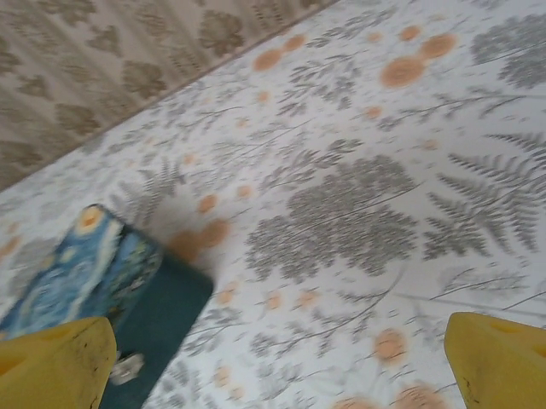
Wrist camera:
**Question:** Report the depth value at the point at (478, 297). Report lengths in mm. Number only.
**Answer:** 209

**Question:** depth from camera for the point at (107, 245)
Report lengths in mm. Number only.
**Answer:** 271

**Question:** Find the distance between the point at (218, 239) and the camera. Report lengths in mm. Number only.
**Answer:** 324

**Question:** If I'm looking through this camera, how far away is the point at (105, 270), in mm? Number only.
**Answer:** 258

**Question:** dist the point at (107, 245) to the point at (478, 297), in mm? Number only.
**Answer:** 274

